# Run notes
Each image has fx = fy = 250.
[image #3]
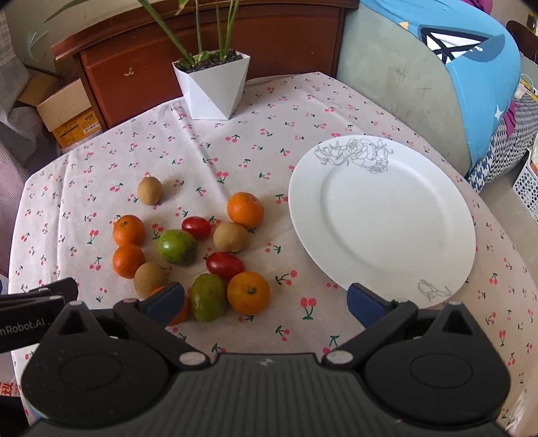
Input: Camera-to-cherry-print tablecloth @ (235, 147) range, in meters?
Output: 0.286 m.
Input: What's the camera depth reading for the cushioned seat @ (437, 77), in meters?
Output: 0.253 m.
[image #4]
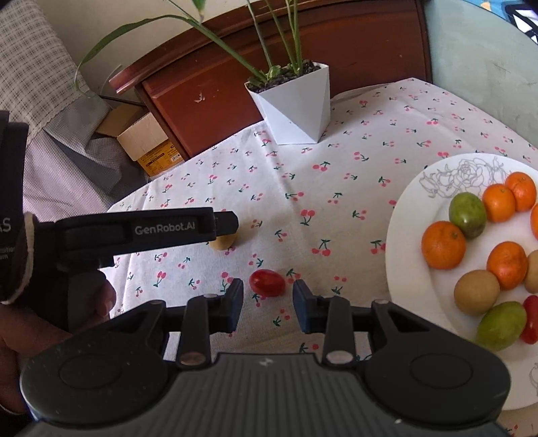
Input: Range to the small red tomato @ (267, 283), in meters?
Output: 0.171 m.
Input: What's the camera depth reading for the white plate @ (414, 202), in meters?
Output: 0.164 m.
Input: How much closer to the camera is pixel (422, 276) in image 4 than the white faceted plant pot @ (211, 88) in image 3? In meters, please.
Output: 0.139 m.
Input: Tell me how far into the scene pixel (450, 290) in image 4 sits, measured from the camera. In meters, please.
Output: 0.124 m.
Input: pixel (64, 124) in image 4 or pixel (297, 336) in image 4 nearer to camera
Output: Pixel (297, 336) in image 4.
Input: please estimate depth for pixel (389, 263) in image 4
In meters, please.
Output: 0.145 m.
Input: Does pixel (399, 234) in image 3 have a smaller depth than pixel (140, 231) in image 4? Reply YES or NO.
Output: NO.
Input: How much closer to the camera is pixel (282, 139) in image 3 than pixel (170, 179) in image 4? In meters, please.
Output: 0.059 m.
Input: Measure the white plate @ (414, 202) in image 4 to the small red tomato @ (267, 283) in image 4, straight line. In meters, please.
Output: 0.125 m.
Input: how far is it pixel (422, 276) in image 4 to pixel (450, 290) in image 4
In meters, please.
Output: 0.023 m.
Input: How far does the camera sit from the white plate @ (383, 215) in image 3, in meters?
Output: 0.225 m.
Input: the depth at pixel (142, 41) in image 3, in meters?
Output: 0.246 m.
